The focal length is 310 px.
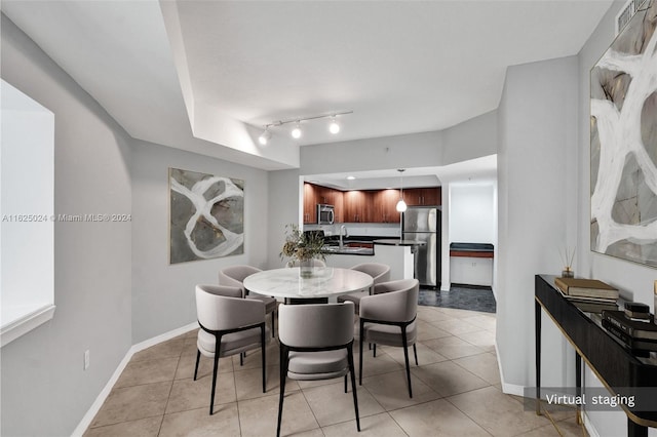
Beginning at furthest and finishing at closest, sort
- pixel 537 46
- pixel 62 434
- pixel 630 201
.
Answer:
pixel 537 46 → pixel 62 434 → pixel 630 201

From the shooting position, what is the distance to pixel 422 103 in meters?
3.33

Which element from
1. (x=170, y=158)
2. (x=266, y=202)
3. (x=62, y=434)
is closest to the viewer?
(x=62, y=434)

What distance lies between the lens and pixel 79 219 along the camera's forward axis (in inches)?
84.9

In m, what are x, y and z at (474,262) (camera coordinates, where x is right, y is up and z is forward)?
(3.05, -0.91, 6.45)

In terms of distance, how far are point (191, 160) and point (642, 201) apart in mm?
4141

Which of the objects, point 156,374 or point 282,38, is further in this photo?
point 156,374

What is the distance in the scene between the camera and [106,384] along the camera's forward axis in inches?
99.8

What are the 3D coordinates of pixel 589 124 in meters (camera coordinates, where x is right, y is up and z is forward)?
(1.73, 0.62, 2.04)

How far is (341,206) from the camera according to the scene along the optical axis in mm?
7547

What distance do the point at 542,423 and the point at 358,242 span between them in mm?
5335

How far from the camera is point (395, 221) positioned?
7105 millimetres

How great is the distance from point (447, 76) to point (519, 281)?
71.9 inches

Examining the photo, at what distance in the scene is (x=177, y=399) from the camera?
2.45 m

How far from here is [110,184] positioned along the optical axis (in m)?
2.68

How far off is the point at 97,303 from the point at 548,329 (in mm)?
3518

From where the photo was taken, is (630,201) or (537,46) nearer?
(630,201)

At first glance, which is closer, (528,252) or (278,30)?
(278,30)

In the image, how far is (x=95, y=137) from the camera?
241 centimetres

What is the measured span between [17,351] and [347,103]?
3.12m

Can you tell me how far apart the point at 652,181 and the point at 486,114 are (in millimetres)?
2522

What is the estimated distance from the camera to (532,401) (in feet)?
7.88

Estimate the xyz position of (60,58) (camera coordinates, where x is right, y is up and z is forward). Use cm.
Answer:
(-153, 91, 177)
